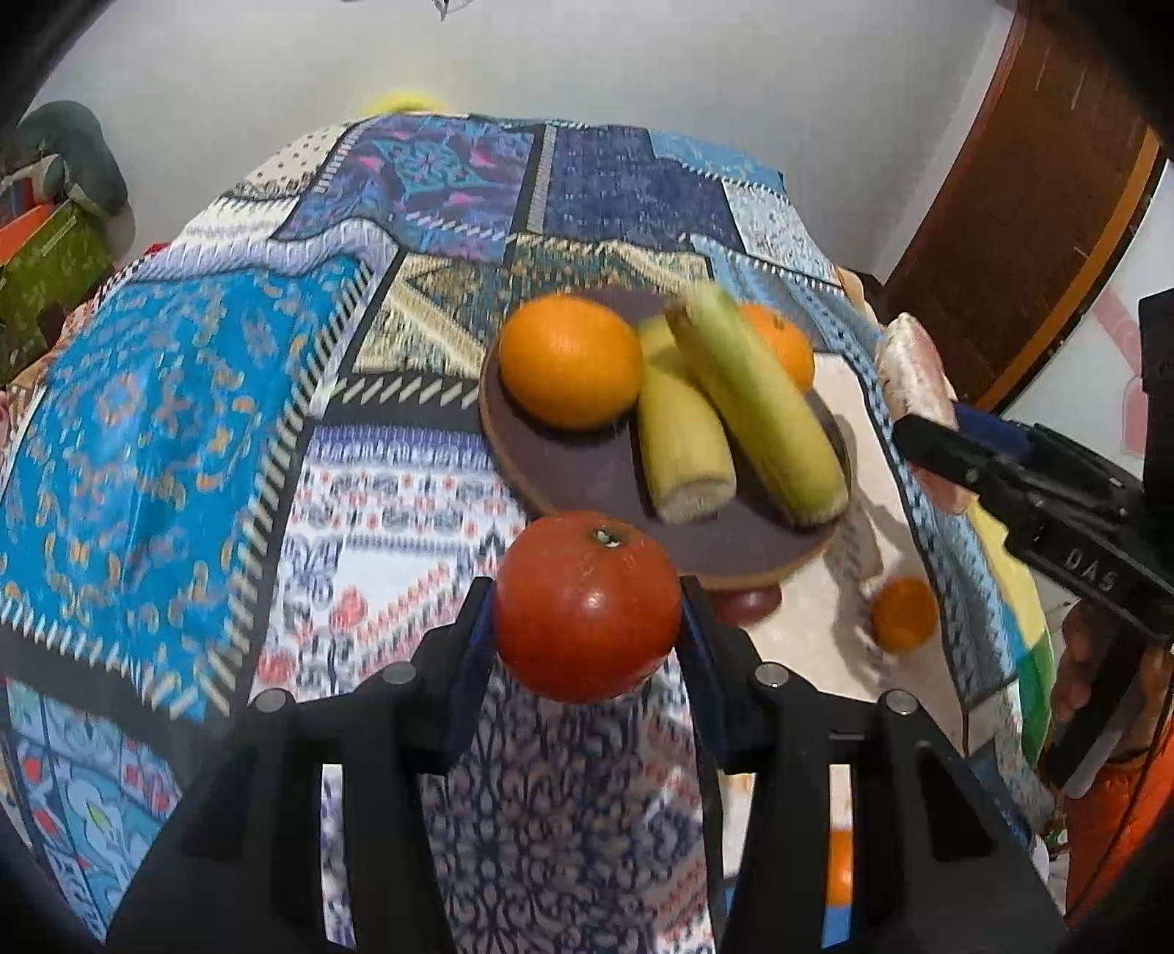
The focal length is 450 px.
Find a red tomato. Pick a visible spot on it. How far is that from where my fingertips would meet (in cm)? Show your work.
Where the fingertips would meet: at (587, 590), depth: about 13.1 cm
Red tomato: at (588, 606), depth: about 8.9 cm
Forward = object depth - fingertip depth = 8.9 - 13.1 = -4.2 cm
Right of the fingertips: about 0.0 cm
Down from the fingertips: about -0.8 cm
Distance = sqrt(forward^2 + right^2 + down^2) = sqrt((-4.2)^2 + 0.0^2 + (-0.8)^2) = 4.3 cm
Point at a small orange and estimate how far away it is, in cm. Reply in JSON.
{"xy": [905, 613], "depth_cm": 16.7}
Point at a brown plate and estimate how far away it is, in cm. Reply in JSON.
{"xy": [588, 470], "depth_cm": 19.4}
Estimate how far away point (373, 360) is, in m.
0.209
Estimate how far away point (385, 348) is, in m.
0.217
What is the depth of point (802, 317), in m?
0.328
